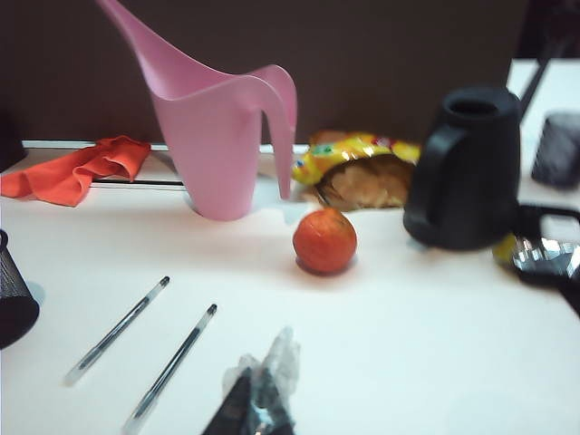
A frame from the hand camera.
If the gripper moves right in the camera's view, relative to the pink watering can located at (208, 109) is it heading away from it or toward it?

Away from it.

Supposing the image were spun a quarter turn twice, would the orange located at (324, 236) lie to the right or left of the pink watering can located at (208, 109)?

Left.

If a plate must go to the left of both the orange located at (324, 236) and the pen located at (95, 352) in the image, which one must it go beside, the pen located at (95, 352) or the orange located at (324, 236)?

The pen.

